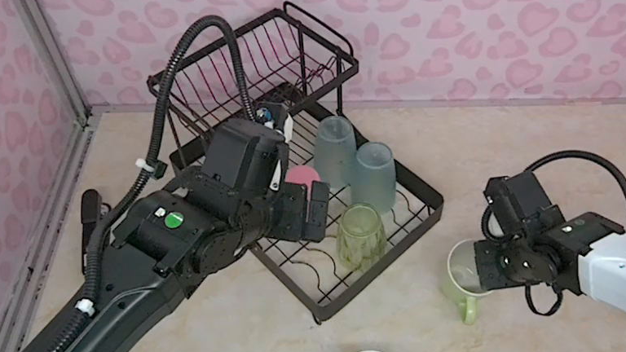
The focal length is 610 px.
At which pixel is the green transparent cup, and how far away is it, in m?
(362, 235), 0.917 m
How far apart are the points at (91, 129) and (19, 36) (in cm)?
23.0
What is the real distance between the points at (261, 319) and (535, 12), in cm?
71.9
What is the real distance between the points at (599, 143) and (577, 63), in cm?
16.2
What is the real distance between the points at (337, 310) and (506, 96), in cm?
60.2
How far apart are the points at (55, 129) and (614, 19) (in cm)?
107.7
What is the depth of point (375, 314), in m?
0.948
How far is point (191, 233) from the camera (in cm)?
49.5
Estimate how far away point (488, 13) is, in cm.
110.7
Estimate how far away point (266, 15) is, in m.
1.031
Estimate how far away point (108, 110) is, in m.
1.253
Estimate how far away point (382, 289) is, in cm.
97.2
